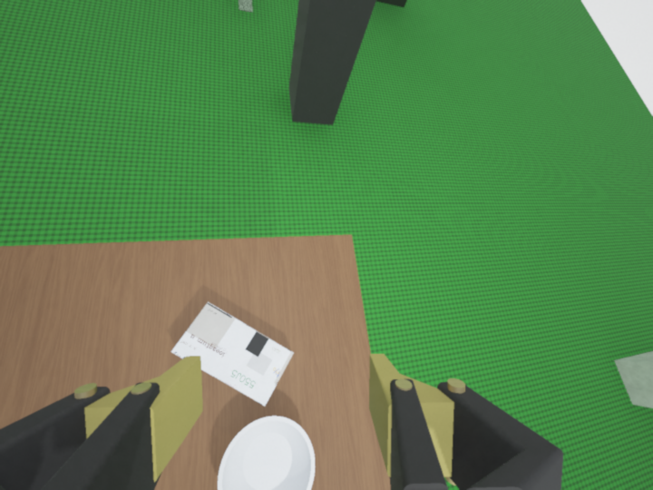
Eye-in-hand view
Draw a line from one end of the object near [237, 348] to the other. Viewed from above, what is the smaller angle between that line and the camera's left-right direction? 29°
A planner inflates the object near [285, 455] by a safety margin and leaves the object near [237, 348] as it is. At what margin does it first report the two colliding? 0.5 in
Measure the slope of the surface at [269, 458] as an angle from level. 0°
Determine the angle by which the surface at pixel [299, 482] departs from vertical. 37°
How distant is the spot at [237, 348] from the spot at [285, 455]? 6.0 in
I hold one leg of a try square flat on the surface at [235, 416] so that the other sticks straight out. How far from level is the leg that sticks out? 90°
